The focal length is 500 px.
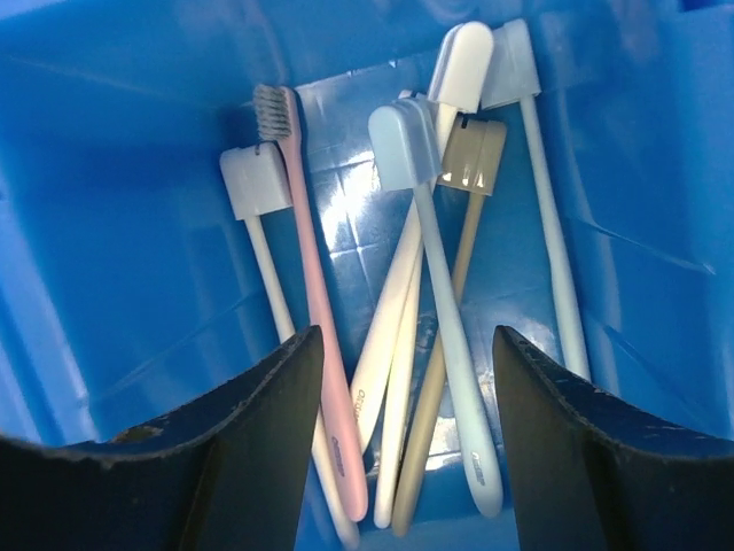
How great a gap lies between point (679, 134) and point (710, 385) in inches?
2.11

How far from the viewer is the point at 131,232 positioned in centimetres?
14.3

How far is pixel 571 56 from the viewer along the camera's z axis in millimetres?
143

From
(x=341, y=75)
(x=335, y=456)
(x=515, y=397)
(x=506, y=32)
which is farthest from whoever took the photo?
(x=335, y=456)

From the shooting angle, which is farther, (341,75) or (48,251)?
(341,75)

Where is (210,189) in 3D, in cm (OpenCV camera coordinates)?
(-5.7, -3.1, 18.8)

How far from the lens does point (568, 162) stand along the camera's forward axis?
0.555 ft

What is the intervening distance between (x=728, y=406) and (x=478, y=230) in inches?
4.56

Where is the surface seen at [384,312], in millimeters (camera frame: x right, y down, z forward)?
(7, 15, 197)

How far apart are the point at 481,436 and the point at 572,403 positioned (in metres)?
0.128

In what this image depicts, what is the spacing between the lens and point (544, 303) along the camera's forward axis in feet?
0.653

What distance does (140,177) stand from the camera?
0.152 meters

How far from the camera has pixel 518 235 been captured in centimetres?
19.5

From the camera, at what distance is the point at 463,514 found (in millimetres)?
225

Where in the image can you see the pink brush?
(332, 365)

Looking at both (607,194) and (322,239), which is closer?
(607,194)

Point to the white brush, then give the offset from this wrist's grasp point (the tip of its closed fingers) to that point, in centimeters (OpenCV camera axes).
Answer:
[556,263], offset (6.2, -2.4, 3.8)

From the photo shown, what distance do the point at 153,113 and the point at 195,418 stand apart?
11.3 centimetres

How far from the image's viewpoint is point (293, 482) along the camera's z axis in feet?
0.345
